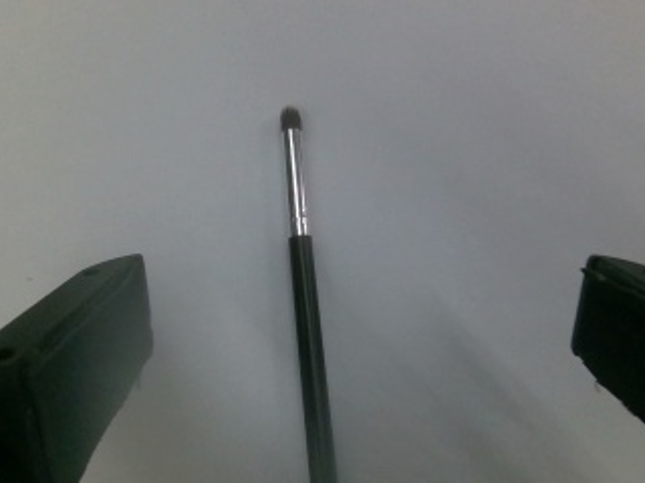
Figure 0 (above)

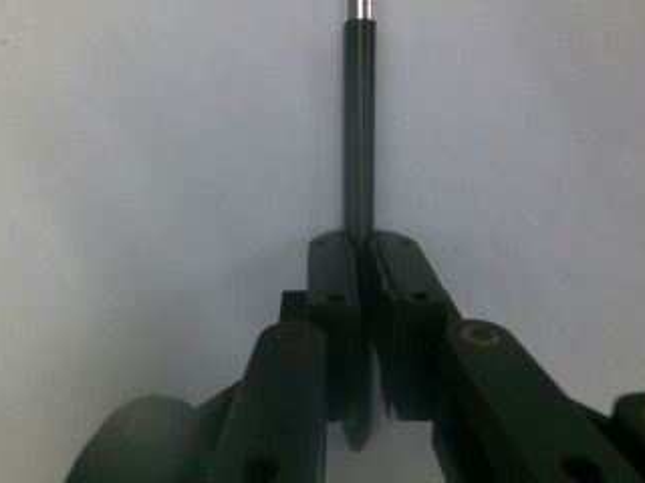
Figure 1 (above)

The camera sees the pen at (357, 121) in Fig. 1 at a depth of 101 mm.
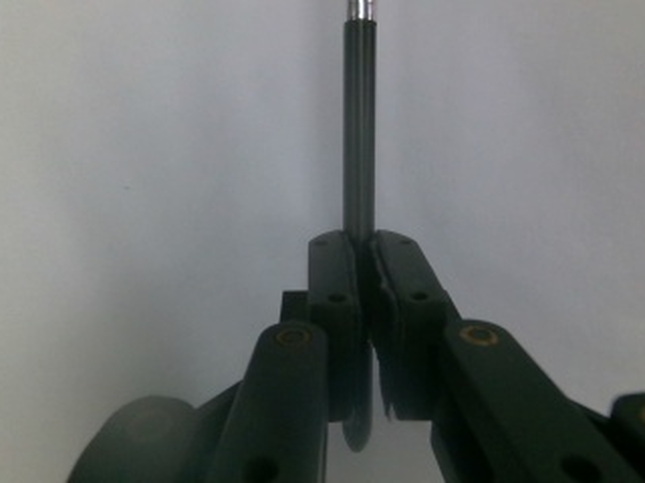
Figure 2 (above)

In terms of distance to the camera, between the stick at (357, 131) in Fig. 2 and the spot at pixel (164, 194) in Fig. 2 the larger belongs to the spot at pixel (164, 194) in Fig. 2.
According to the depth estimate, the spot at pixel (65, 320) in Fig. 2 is 139 mm from the camera.
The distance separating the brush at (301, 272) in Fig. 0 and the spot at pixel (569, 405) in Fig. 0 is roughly 90 mm.
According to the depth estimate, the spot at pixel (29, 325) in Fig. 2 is 140 mm from the camera.
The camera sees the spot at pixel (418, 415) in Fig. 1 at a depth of 77 mm.
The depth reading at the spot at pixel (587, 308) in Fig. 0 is 84 mm.
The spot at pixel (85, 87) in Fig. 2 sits 137 mm from the camera.
